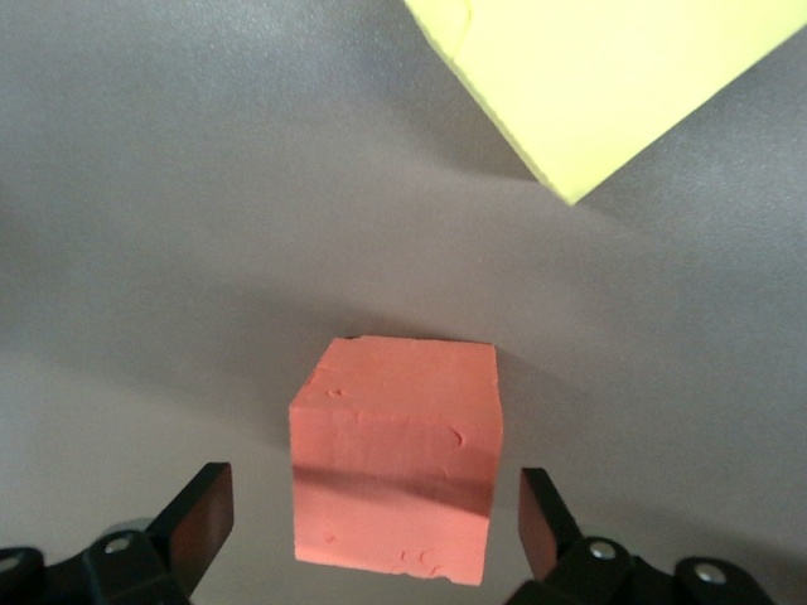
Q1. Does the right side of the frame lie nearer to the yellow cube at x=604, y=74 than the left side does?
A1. yes

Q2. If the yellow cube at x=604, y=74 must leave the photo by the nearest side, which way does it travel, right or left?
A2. right

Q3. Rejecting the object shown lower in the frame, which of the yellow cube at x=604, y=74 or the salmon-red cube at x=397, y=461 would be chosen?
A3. the yellow cube

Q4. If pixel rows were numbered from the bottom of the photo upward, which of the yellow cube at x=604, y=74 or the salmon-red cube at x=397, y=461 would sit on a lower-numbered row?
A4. the salmon-red cube

